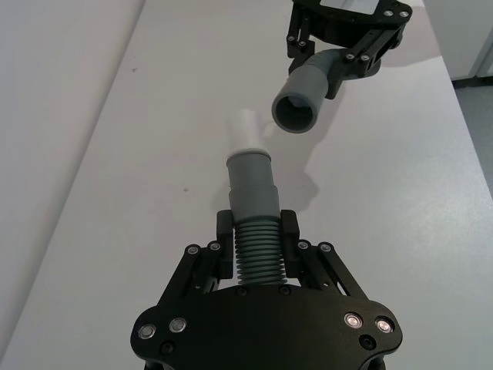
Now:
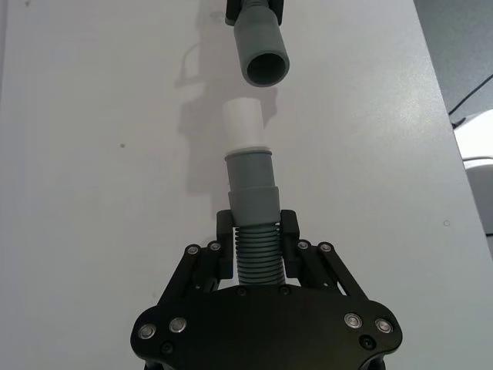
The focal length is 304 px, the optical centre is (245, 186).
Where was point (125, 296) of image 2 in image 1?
hidden
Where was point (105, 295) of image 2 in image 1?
hidden
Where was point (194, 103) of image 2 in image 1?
hidden
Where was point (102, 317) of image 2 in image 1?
hidden
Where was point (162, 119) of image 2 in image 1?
hidden
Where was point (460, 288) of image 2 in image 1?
out of view
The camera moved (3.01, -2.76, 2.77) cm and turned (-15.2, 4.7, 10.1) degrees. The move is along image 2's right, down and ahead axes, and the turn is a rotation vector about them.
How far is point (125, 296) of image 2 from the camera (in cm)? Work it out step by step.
In image 1: hidden, so can't triangulate
Depth ~ 21.7 cm
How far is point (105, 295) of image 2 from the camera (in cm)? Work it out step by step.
In image 1: hidden, so can't triangulate
Depth ~ 21.8 cm
